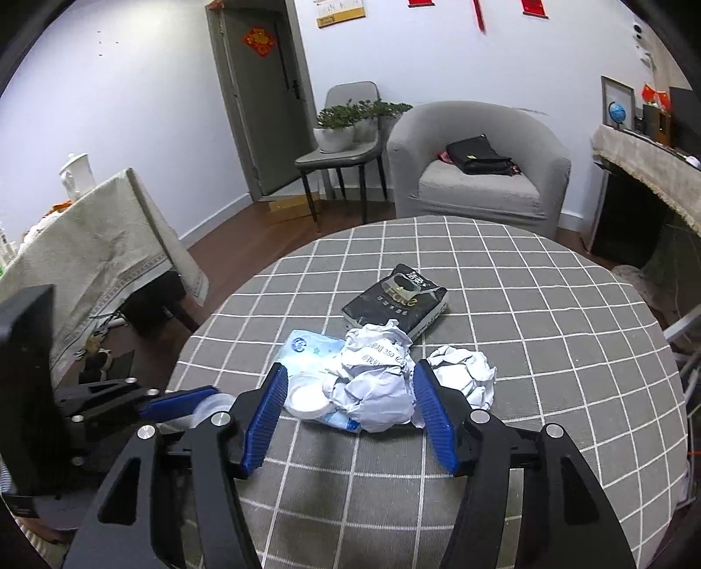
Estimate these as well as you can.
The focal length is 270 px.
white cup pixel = (x=307, y=398)
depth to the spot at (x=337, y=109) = 1127 millimetres
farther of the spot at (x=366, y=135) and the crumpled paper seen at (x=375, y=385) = the spot at (x=366, y=135)
